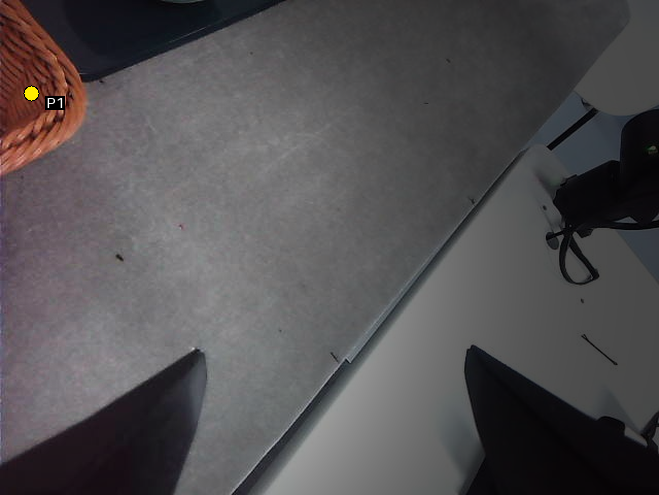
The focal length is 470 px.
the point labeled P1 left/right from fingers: 6.4 inches left
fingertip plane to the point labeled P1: 6.1 inches
